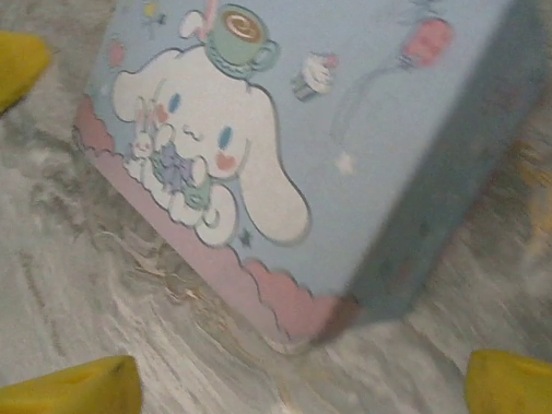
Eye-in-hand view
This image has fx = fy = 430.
The picture puts the surface at (159, 243) at a depth of 28.5 centimetres.
Measured point to point, the surface at (159, 243) and the surface at (215, 394) are 10.3 centimetres apart.
Measured from the camera, the surface at (74, 178) is 36.3 centimetres away.
